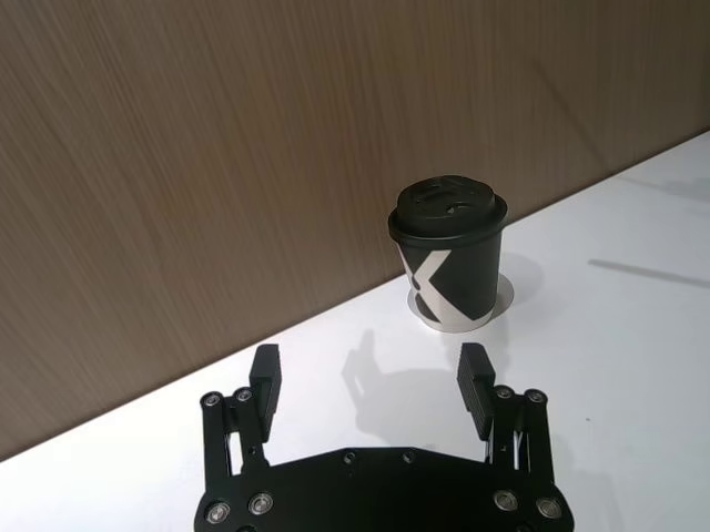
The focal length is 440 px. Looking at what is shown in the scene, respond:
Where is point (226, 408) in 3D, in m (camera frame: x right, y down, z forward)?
(-0.045, 0.049, 0.152)

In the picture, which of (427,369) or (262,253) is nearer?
(427,369)

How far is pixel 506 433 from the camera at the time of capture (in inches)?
5.67

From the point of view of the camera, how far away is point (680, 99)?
0.557m

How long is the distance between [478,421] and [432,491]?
48 millimetres

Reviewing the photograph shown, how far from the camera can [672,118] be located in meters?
0.565

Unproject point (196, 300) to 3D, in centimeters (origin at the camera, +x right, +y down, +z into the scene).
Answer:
(-13.0, 2.7, 36.1)

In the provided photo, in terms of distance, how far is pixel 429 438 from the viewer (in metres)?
0.274

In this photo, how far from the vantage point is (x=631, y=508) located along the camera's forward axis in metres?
0.215

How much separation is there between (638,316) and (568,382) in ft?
0.306

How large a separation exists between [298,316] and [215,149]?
0.170 m

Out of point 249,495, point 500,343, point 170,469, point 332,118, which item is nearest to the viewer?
point 249,495

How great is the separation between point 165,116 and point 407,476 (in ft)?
0.925

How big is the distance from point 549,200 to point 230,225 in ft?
1.225

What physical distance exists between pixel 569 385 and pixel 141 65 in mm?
350

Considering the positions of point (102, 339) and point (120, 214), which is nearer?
point (120, 214)

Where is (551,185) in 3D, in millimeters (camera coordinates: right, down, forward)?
(231, -97, 507)

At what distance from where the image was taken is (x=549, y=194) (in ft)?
1.681

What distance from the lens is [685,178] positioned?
0.501 meters

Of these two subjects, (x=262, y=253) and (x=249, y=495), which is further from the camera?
(x=262, y=253)

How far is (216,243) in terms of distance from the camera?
350 mm

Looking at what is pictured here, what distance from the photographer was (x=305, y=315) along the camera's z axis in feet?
1.368

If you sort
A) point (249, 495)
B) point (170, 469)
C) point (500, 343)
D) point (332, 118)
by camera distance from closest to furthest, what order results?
point (249, 495)
point (170, 469)
point (500, 343)
point (332, 118)
